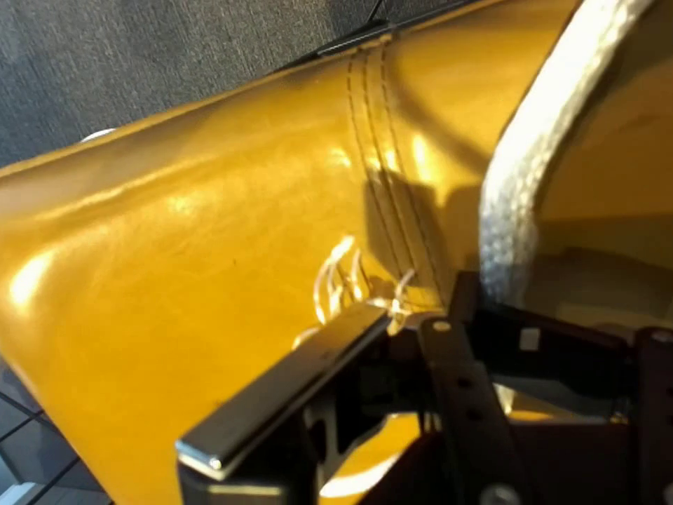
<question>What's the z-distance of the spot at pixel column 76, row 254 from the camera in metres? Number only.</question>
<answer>0.230</answer>
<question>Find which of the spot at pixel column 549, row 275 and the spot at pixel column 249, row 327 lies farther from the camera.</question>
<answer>spot at pixel column 249, row 327</answer>
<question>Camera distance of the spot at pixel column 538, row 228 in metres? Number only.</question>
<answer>0.161</answer>
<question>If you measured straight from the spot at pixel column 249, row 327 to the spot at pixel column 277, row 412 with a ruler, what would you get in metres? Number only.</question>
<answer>0.127</answer>
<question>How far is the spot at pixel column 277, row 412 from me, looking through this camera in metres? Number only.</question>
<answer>0.096</answer>
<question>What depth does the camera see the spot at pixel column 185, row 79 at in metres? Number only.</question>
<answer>1.110</answer>
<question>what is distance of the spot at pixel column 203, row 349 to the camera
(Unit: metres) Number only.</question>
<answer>0.232</answer>
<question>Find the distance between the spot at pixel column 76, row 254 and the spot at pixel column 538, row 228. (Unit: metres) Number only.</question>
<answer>0.188</answer>
